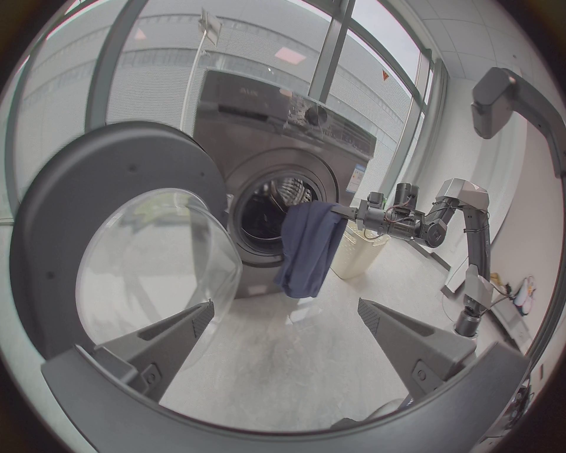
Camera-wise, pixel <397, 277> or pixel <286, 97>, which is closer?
Pixel <286, 97> is in front.
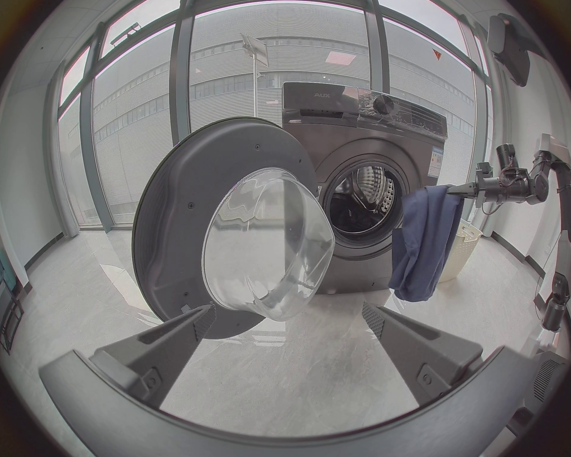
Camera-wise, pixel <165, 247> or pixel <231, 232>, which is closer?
Pixel <165, 247> is in front.
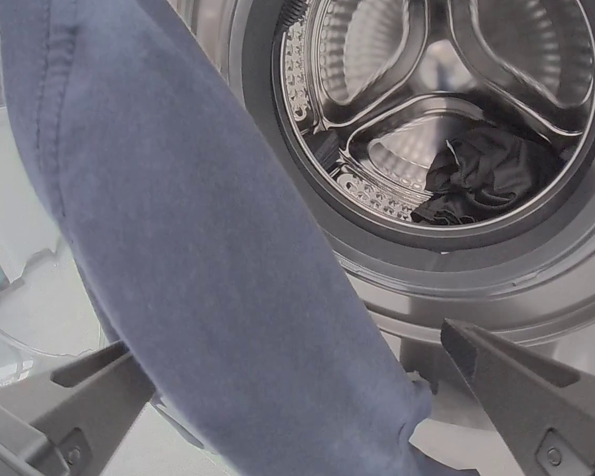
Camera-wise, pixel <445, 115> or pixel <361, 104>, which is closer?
Pixel <445, 115> is in front.
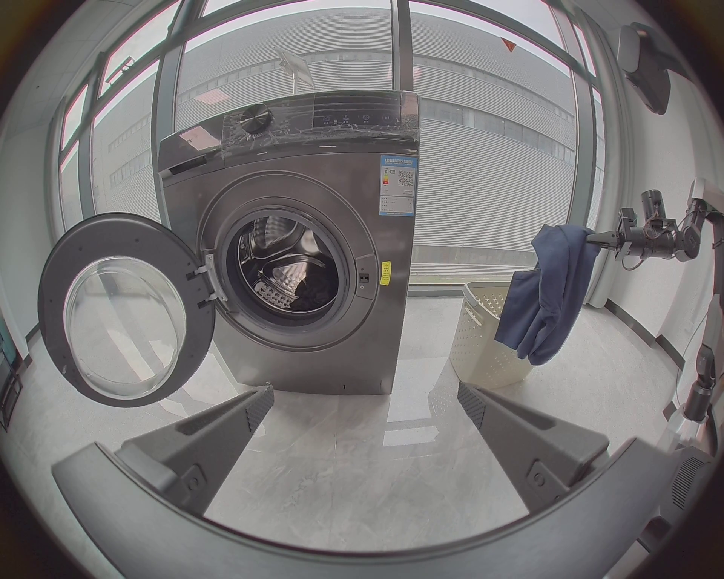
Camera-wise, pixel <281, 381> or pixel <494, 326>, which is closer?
Pixel <494, 326> is in front.
